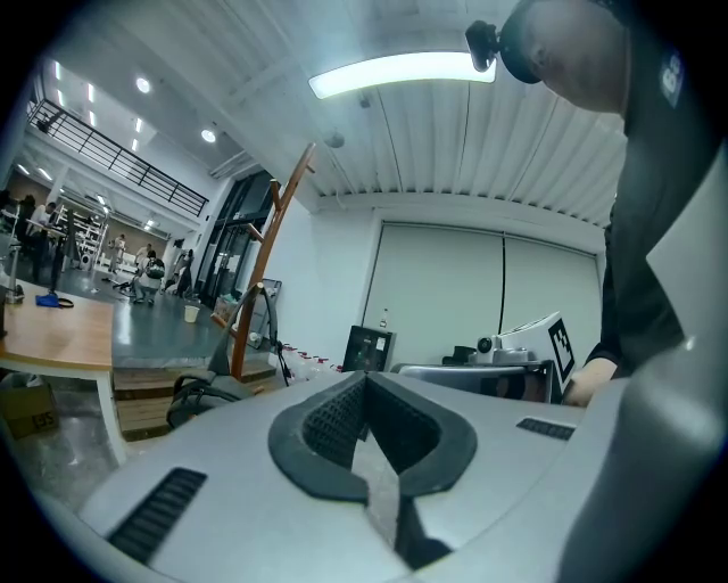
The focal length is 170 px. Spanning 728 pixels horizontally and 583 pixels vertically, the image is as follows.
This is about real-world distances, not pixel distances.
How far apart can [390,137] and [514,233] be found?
6.672 ft

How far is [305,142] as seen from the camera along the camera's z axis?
5.191ft

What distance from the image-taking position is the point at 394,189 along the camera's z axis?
2218 millimetres

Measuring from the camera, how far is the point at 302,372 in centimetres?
204.7

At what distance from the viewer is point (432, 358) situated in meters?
1.921

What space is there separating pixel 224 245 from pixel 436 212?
497.9 centimetres

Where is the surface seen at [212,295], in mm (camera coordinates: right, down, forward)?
(-3827, 153, 3489)

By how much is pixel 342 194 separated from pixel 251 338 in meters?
2.607

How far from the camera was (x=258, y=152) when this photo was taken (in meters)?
1.475

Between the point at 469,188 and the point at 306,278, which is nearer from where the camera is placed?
the point at 469,188

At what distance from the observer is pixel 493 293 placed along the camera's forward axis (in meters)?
1.863

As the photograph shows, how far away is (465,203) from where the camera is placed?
1904 mm

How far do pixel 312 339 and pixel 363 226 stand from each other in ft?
5.825

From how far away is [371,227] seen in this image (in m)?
2.383

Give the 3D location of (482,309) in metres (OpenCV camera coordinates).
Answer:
(1.464, 0.244, 1.867)

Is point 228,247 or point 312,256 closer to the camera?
point 312,256

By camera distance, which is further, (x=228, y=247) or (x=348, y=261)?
(x=228, y=247)

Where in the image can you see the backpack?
[201,393]
